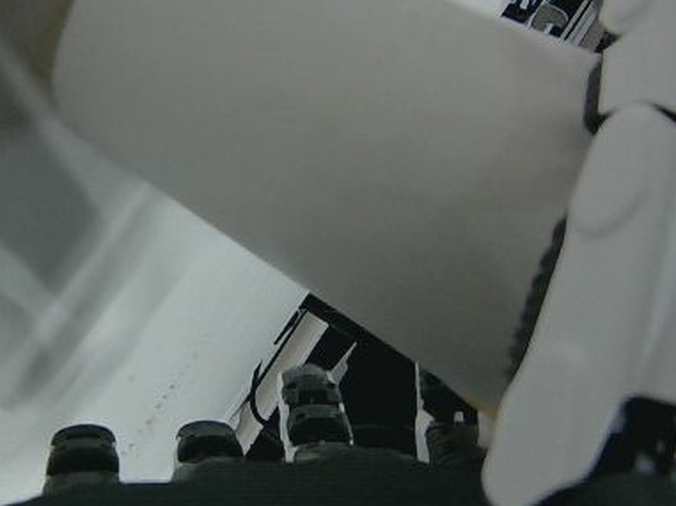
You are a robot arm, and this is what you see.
The actual distance between the spot at 428,141 and the spot at 183,52 is close to 0.05 metres.
The distance separating the spot at 48,110 and the spot at 316,398 is roughly 0.09 metres.
The distance from the camera to the spot at 52,199 exceeds that to the spot at 428,141 by 0.06 metres.
The camera's distance to the spot at 316,398 comes out to 0.20 metres.
Relative to the camera, the spot at 15,345 sits at a depth of 0.22 metres.
From the lens, the spot at 48,110 is about 0.18 metres away.
